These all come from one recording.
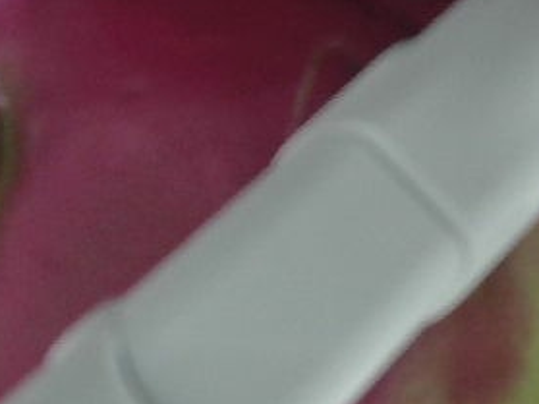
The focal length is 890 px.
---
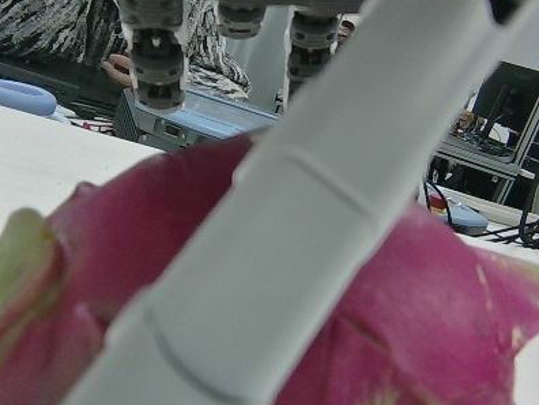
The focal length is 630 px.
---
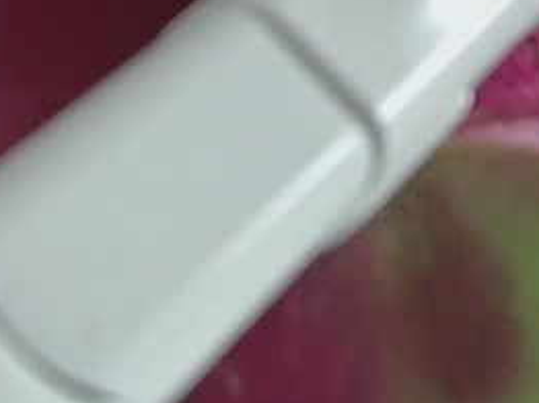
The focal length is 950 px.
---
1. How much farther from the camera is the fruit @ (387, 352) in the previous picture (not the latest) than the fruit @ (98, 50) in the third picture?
26 millimetres.
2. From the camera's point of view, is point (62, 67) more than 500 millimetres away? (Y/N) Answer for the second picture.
Y.
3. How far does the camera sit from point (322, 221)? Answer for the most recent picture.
Approx. 66 millimetres.
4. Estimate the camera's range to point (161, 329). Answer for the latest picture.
Approx. 61 millimetres.
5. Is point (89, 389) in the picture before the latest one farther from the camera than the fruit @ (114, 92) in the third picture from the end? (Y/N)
N.
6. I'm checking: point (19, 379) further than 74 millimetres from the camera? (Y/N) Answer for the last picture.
N.
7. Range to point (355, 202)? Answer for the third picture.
Approx. 68 millimetres.
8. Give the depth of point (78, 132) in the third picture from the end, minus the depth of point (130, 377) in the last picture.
29 millimetres.
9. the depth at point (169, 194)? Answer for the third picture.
Approx. 62 millimetres.
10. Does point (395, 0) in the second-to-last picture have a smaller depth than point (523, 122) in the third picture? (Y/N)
Y.
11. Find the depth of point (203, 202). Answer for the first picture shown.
Approx. 82 millimetres.
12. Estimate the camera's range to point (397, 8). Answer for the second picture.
Approx. 70 millimetres.
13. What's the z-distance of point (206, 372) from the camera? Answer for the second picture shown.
Approx. 65 millimetres.
